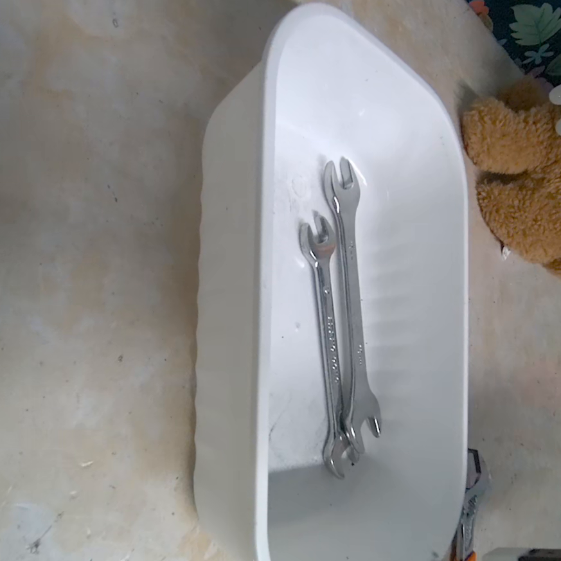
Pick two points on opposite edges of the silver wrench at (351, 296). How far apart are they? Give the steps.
Actual span ≈ 17.3 cm
Opposite edges: (340, 162), (364, 451)
Apparent span = √((364 - 340)² + (451 - 162)²) = 290 px
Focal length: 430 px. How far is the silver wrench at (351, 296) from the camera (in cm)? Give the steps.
Depth = focal length × actual span / apparent span = 430 × 17.3 / 290 = 25.7 cm
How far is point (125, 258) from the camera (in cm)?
18.7
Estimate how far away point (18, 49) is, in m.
0.163
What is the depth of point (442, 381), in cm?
24.3
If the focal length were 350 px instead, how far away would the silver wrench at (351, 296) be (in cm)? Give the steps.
Depth = focal length × actual span / apparent span = 350 × 17.3 / 290 = 20.9 cm
